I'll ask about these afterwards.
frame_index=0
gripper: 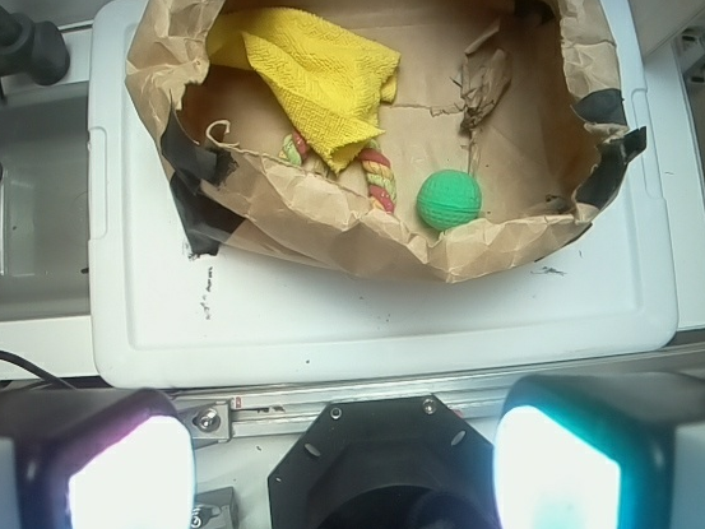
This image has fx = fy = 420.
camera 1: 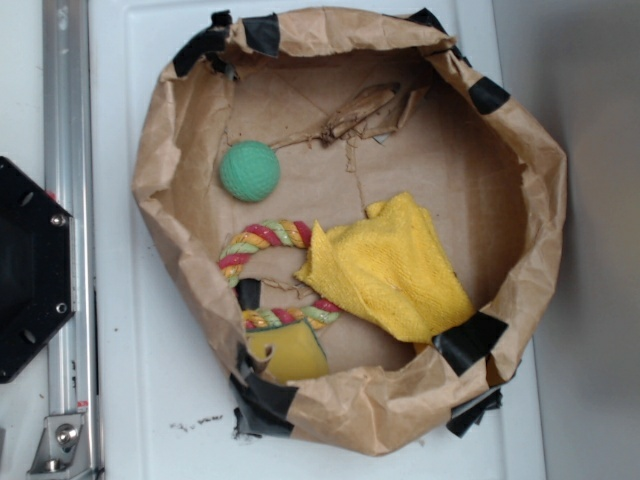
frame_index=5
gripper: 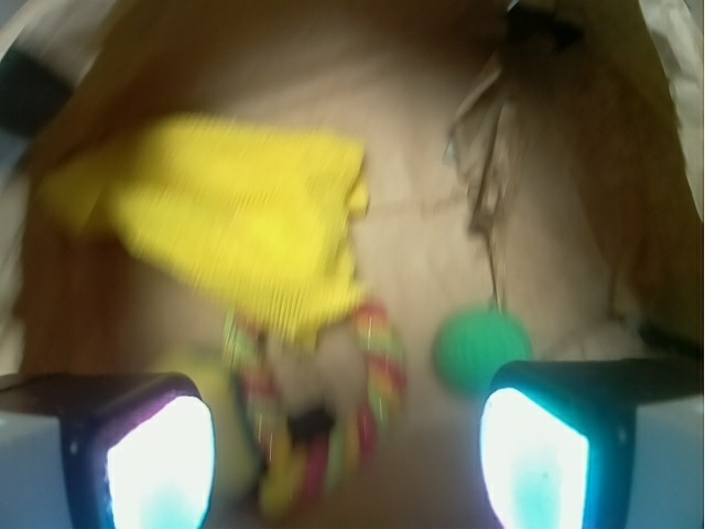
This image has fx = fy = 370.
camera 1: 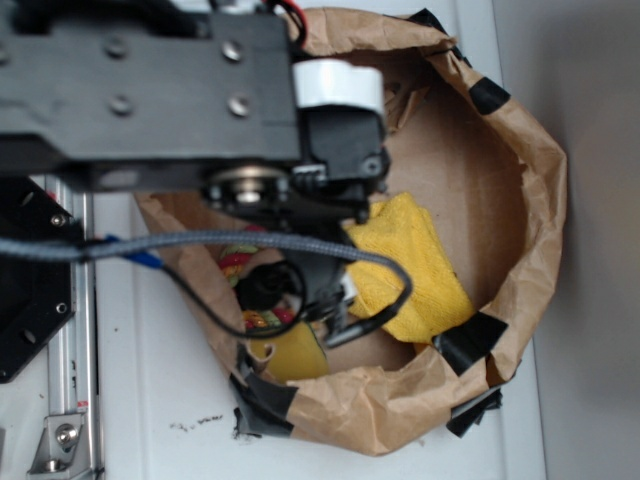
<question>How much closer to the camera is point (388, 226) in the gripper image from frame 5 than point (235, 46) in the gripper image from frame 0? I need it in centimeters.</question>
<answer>8.9 cm.</answer>
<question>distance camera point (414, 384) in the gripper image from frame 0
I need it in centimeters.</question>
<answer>29.0 cm.</answer>
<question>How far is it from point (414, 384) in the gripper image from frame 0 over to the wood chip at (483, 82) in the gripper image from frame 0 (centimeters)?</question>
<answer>21.5 cm.</answer>
